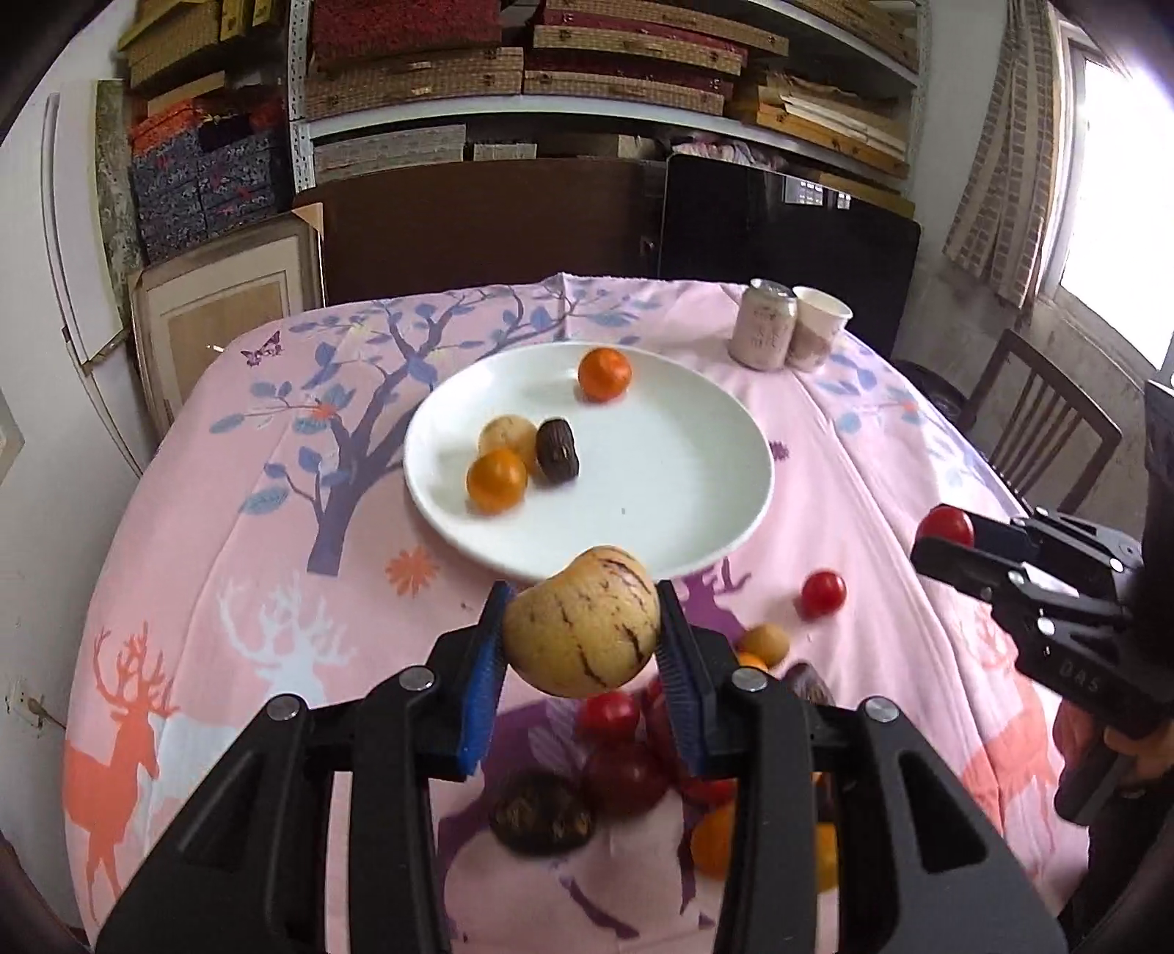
Prompt: Suppose a hand passes sideways just in front of the lens, blocking the orange at (x=605, y=372) earlier than the small red tomato at (x=825, y=591). From which side, right or left, did it enter?
Response: left

Prompt: Would the test x < width / 2 evaluate to true for the small red tomato at (x=825, y=591)?
Response: no

